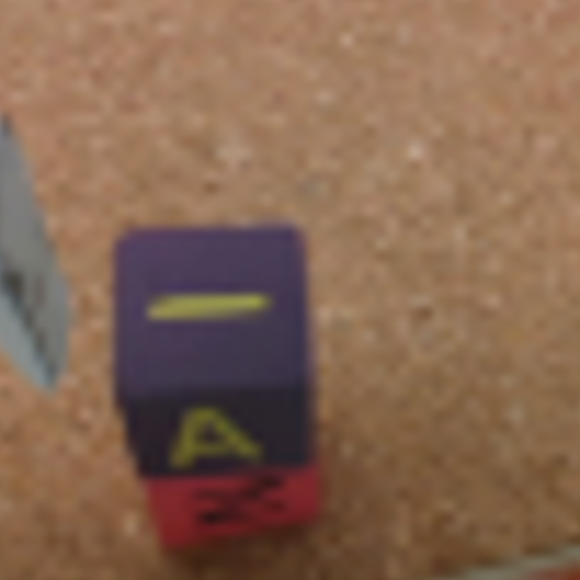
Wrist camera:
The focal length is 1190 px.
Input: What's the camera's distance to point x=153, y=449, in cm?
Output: It's 21.8 cm away.
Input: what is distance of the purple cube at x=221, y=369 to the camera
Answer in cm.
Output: I'd estimate 20.2 cm.
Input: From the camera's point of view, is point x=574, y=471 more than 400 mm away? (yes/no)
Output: no
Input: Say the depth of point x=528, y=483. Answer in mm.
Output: Somewhere near 265 mm.
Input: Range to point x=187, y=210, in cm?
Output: About 31.0 cm from the camera.
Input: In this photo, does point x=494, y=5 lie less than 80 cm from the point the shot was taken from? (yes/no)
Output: yes
